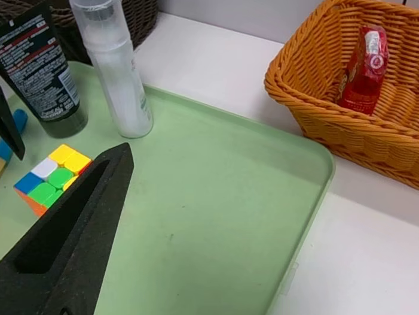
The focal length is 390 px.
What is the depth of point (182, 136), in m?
0.431
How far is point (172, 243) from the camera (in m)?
0.347
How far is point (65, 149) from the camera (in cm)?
33.8
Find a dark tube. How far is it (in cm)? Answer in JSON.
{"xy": [35, 73], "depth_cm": 36.9}
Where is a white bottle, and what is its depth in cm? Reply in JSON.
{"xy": [116, 67], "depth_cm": 34.7}
